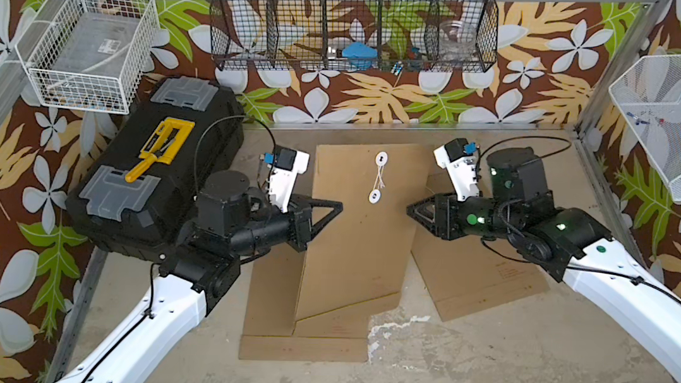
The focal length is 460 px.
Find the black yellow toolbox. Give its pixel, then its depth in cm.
(127, 202), 85.7 cm
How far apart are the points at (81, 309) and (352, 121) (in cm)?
77.5
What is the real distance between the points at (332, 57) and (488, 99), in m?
0.472
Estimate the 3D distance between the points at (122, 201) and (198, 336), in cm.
29.4
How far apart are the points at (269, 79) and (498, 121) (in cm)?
62.8
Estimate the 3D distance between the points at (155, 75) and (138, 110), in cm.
15.7
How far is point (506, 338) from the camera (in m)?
0.888
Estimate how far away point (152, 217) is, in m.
0.848
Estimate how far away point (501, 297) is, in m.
0.935
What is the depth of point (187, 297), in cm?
53.3
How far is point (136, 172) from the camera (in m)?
0.884
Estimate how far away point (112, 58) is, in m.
0.844
